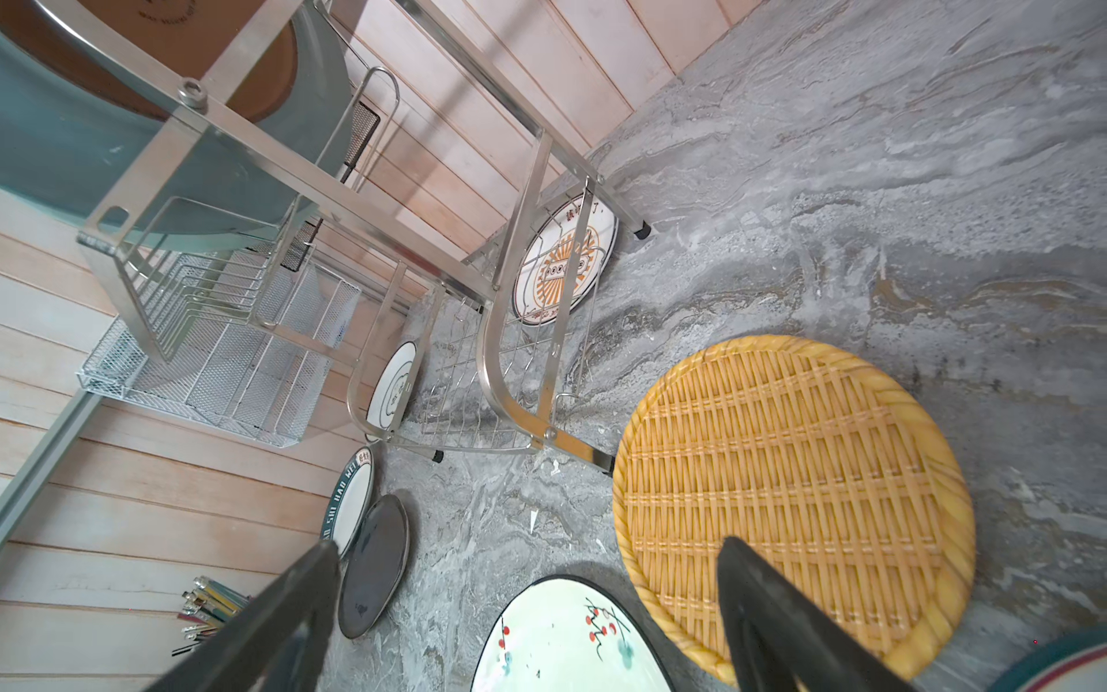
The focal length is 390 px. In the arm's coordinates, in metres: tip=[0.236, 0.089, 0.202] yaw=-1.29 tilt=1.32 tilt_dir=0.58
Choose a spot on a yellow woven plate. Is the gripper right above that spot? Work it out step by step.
Yellow woven plate: at (778, 448)
Where the gripper would land: (815, 625)
Offset right in the picture ≈ 0.019 m (measured in the arm's xy plane; from this camera angle, the point appears left of the landing spot)
Offset up in the picture ≈ 0.079 m
Picture right, in the arm's axes = (cos(yaw), sin(yaw)) = (cos(-1.29), sin(-1.29)) = (0.277, -0.961)
Picture up, in the arm's axes = (-sin(yaw), cos(yaw)) = (0.961, 0.277)
Move = offset right × picture right + offset up × picture up = 0.019 × (0.277, -0.961) + 0.079 × (0.961, 0.277) = (0.081, 0.004) m
Target = tip + move = (0.236, 0.089) + (0.081, 0.004) = (0.317, 0.093) m
Distance to move = √(0.081² + 0.004²) = 0.081 m
Lined up (within 0.02 m)? 0.081 ≥ 0.02, so no
